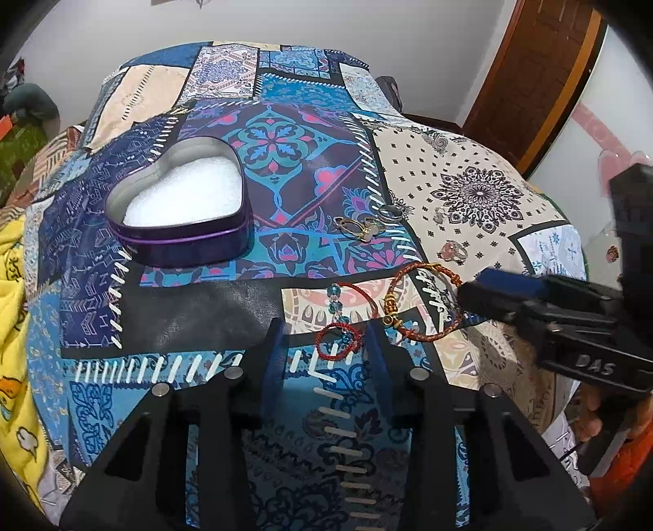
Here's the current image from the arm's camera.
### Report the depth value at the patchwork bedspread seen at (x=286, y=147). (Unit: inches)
around 8.0 in

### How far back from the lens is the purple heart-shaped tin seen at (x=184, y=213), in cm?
around 13.0 cm

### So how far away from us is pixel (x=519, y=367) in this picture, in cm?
around 13.6 cm

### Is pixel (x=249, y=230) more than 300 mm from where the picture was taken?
no

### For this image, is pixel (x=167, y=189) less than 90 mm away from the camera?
no

